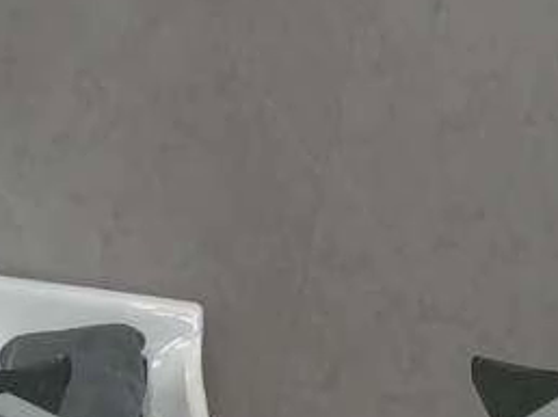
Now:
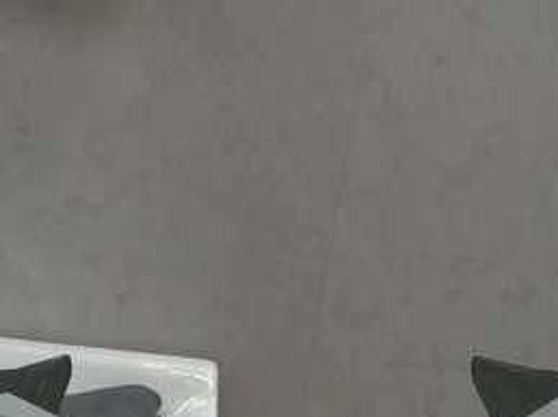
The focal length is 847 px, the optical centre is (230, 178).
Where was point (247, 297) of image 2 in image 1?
[235, 240]
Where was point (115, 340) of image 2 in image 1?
[100, 279]
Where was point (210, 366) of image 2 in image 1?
[196, 308]
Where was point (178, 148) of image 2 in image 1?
[169, 85]
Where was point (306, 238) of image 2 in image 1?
[296, 183]
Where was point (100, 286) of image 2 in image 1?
[86, 224]
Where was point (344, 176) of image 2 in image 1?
[338, 120]
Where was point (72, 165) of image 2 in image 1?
[60, 100]
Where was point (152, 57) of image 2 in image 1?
out of view
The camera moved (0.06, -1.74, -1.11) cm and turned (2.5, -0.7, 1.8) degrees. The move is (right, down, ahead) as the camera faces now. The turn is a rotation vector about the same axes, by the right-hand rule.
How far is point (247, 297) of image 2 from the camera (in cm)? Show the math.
In image 1: (235, 240)
Lens distortion: small
Corrected for the turn = (235, 240) rotated by (-2.5, 0.7, -1.8) degrees = (248, 277)
Disparity in y = 277 - 297 = -20 px
Pixels from centre = 277 - 178 = 99 px
Depth = (focal length · move down - pixels from centre · move ahead) / disparity = (847 · (-1.74) - 99 · (-1.11)) / (-20) = (-1473.78 - (-109.89)) / (-20) = -1363.89 / (-20) = 68.2 cm
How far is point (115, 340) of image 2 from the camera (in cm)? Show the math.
In image 1: (100, 279)
Lens distortion: small
Corrected for the turn = (100, 279) rotated by (-2.5, 0.7, -1.8) degrees = (114, 320)
Disparity in y = 320 - 340 = -20 px
Pixels from centre = 320 - 178 = 142 px
Depth = (focal length · move down - pixels from centre · move ahead) / disparity = (847 · (-1.74) - 142 · (-1.11)) / (-20) = (-1473.78 - (-157.62)) / (-20) = -1316.16 / (-20) = 65.8 cm
